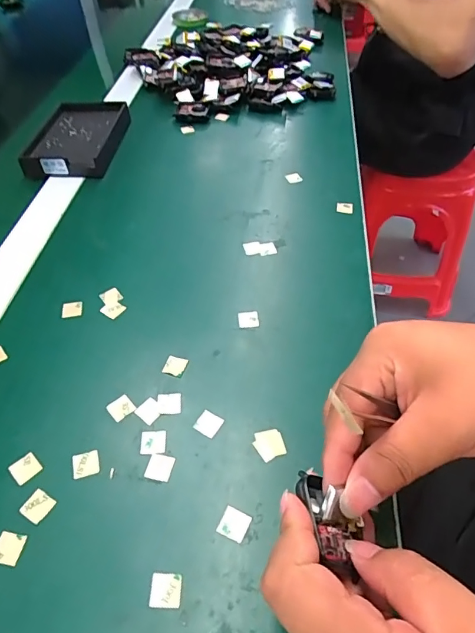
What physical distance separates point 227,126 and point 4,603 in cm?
52.9

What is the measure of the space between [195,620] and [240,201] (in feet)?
1.16

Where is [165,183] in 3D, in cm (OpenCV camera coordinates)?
(-7.6, -14.2, 48.1)

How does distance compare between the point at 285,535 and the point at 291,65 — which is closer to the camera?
the point at 285,535

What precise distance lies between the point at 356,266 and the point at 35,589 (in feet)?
1.07

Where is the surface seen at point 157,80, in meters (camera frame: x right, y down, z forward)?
(-0.108, -0.319, 0.608)

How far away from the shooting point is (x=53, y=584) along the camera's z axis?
24.0cm

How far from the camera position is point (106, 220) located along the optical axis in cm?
45.1

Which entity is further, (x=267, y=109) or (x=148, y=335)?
(x=267, y=109)

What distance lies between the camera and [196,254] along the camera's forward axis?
0.41 meters

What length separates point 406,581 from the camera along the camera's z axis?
0.600ft

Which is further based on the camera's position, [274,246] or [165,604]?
[274,246]

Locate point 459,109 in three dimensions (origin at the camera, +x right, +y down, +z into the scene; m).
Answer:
(0.439, -0.409, 0.889)

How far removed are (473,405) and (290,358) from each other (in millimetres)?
148

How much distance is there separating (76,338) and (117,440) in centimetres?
9.8

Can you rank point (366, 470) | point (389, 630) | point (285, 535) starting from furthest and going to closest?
point (366, 470), point (285, 535), point (389, 630)

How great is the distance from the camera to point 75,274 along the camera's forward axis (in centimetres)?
39.5

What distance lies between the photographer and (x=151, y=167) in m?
0.51

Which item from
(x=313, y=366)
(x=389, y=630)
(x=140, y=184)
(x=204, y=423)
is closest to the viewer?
(x=389, y=630)

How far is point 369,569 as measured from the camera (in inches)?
7.83

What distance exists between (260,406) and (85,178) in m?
0.33

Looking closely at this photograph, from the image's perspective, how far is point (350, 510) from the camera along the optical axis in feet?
0.71

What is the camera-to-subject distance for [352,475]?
0.719 ft
